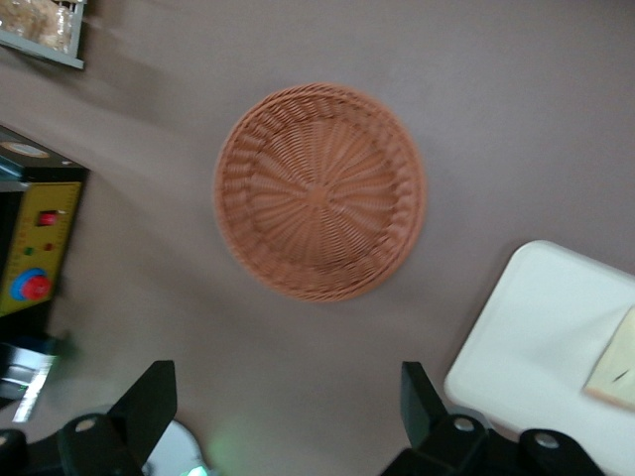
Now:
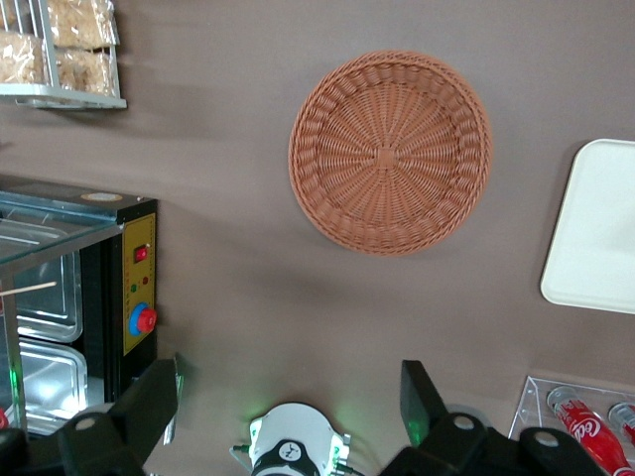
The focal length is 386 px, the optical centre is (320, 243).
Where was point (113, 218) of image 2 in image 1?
[17, 174]
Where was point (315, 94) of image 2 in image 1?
[256, 109]
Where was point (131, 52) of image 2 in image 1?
[101, 15]
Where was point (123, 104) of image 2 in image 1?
[79, 65]
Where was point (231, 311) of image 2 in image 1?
[132, 305]
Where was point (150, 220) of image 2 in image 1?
[71, 188]
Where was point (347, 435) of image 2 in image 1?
[216, 471]
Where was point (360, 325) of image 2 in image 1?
[254, 360]
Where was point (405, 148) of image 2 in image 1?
[340, 191]
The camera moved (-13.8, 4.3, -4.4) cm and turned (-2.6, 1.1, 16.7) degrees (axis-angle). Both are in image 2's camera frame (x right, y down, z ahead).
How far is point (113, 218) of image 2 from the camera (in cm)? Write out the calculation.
Match in image 1: (17, 174)
Lens distortion: small
Without the rotation = (17, 174) rotated by (2.6, -1.1, -16.7) degrees = (-6, 248)
Parallax in x = -6 - 113 = -119 px
Pixels from centre = -6 - 320 = -326 px
Depth = (focal length · move right - pixels from centre · move ahead) / parallax = (386 · (-13.8) - (-326) · (-4.4)) / (-119) = (-5326.8 - 1434.4) / (-119) = -6761.2 / (-119) = 56.8 cm
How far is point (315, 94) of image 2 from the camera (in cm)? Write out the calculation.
Match in image 1: (256, 109)
Lens distortion: small
Without the rotation = (256, 109) rotated by (2.6, -1.1, -16.7) degrees = (208, 114)
Parallax in x = 208 - 315 = -107 px
Pixels from centre = 208 - 320 = -112 px
Depth = (focal length · move right - pixels from centre · move ahead) / parallax = (386 · (-13.8) - (-112) · (-4.4)) / (-107) = (-5326.8 - 492.8) / (-107) = -5819.6 / (-107) = 54.4 cm
